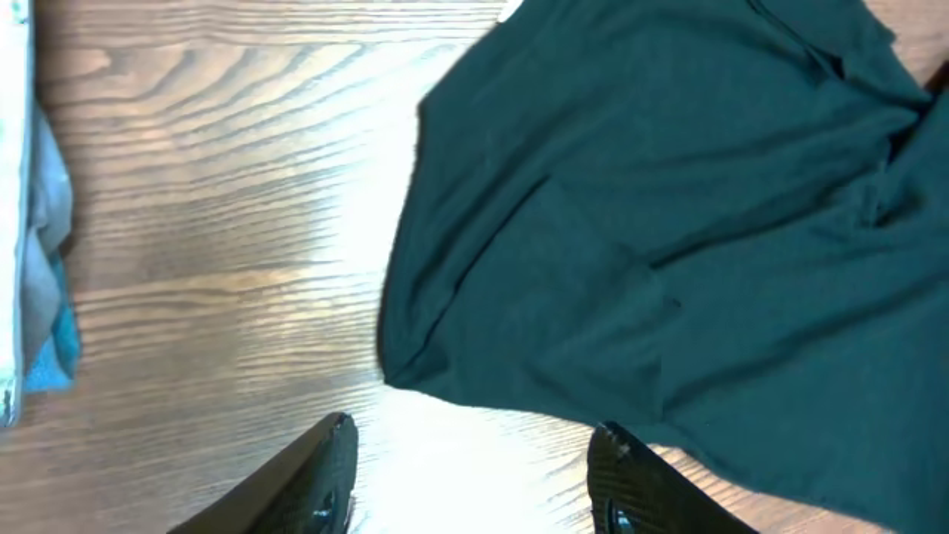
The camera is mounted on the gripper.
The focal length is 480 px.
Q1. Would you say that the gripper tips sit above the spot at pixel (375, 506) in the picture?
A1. yes

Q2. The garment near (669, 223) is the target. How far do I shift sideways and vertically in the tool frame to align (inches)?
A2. right 5.6 inches, then down 2.1 inches

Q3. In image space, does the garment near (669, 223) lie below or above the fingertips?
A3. above

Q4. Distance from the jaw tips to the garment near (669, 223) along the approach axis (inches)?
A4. 10.3 inches

